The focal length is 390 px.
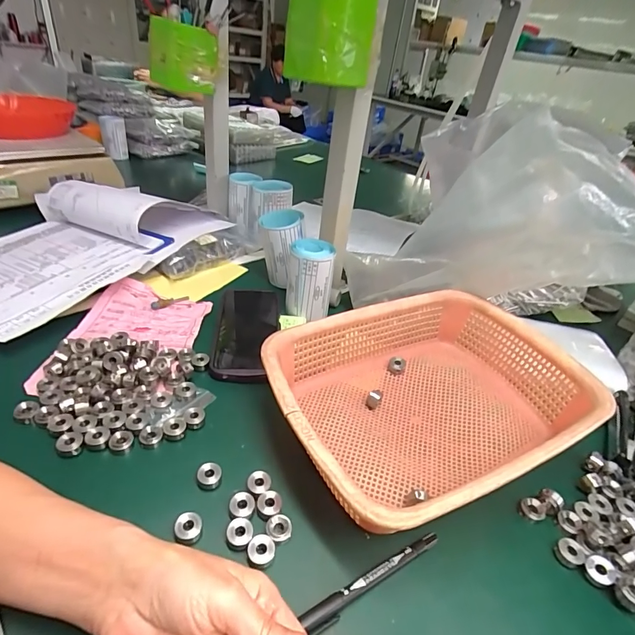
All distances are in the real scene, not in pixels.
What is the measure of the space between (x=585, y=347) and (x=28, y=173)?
916 millimetres

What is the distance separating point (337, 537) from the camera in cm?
30.9

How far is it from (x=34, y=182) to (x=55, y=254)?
0.23 metres

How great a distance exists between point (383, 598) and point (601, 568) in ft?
0.57

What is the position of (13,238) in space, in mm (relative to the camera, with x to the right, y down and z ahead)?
(-457, -119, 584)

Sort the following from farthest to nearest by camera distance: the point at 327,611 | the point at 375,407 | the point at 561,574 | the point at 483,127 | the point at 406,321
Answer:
the point at 483,127 > the point at 406,321 > the point at 375,407 > the point at 561,574 > the point at 327,611

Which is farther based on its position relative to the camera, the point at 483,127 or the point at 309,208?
the point at 309,208

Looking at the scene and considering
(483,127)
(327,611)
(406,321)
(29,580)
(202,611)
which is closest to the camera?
(202,611)

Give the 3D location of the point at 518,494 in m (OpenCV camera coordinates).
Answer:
(0.183, 0.161, 0.352)

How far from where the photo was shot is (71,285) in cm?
49.3

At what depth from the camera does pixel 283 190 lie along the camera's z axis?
66.3 cm

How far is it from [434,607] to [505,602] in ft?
0.18

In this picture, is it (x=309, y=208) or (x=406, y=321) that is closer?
(x=406, y=321)

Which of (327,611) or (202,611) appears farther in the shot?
(327,611)

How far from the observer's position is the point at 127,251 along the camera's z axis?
56.6cm

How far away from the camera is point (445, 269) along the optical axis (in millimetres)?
493

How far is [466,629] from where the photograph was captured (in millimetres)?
266

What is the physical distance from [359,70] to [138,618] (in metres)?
0.46

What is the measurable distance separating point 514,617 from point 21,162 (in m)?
0.92

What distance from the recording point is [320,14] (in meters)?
0.34

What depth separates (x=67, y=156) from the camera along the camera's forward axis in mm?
718

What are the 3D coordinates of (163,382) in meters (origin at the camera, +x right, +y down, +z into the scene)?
(-0.160, 0.068, 0.402)

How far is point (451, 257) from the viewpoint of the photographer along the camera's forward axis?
0.48 meters
